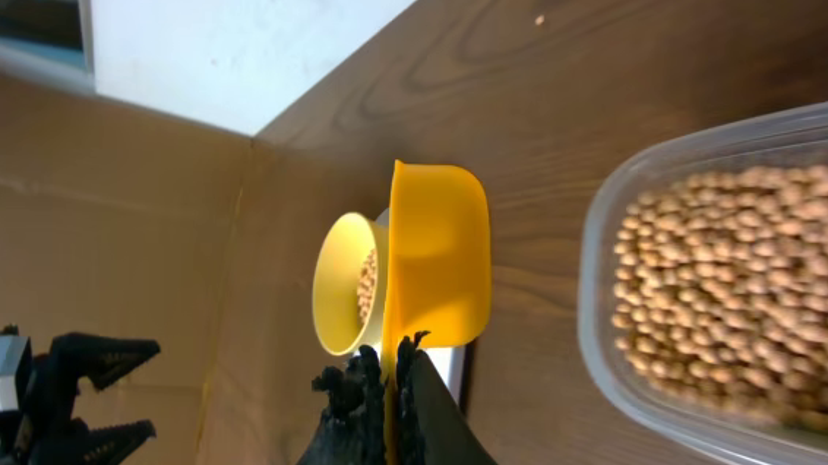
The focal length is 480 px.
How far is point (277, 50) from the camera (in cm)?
73.2
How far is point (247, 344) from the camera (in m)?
0.889
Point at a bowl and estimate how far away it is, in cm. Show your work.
Pixel: (356, 237)
Edges: (345, 352), (354, 213)
Size in pixels = sqrt((354 - 345)^2 + (352 - 213)^2) = 139 px
True size: about 12.0 cm
Distance from the camera = focal length * true size / size in pixels = 480 * 12.0 / 139 = 41.4 cm
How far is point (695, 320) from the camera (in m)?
0.190
